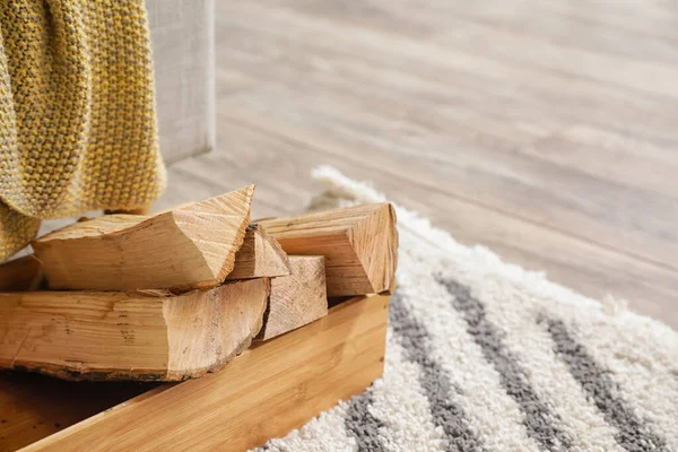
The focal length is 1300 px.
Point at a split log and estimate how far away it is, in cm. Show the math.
Pixel: (148, 246)
Opposite edges: (44, 264), (243, 231)
Apparent size = sqrt((243 - 44)^2 + (264 - 231)^2) = 202 px
Actual size ≈ 22.0 cm
Distance = focal length * actual size / apparent size = 1300 * 22.0 / 202 = 141.6 cm
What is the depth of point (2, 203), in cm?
156.9
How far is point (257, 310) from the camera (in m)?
1.468
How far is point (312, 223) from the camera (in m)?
1.580
